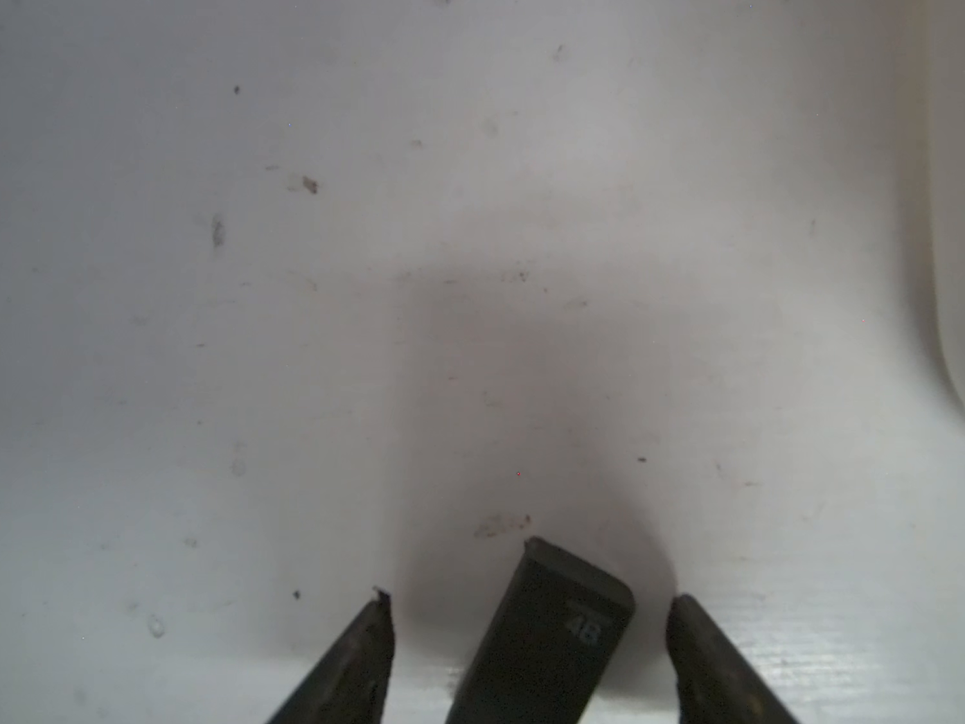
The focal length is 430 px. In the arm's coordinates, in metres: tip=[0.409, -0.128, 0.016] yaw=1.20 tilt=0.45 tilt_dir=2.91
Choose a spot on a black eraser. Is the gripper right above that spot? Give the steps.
Black eraser: pixel (536, 662)
Spot straight below the gripper: (523, 617)
Error right in the picture ≈ 0.003 m
Error up in the picture ≈ -0.007 m
Picture right, in the arm's axes = (cos(yaw), sin(yaw)) = (cos(1.20), sin(1.20)) = (0.362, 0.932)
Picture up, in the arm's axes = (-sin(yaw), cos(yaw)) = (-0.932, 0.362)
Move = error right × picture right + error up × picture up = 0.003 × (0.362, 0.932) + (-0.007) × (-0.932, 0.362) = (0.008, 0.000) m
Target = tip + move = (0.409, -0.128) + (0.008, 0.000) = (0.417, -0.128) m
Distance to move = √(0.008² + 0.000²) = 0.008 m
Lined up (within 0.02 m)? 0.008 < 0.02, so yes
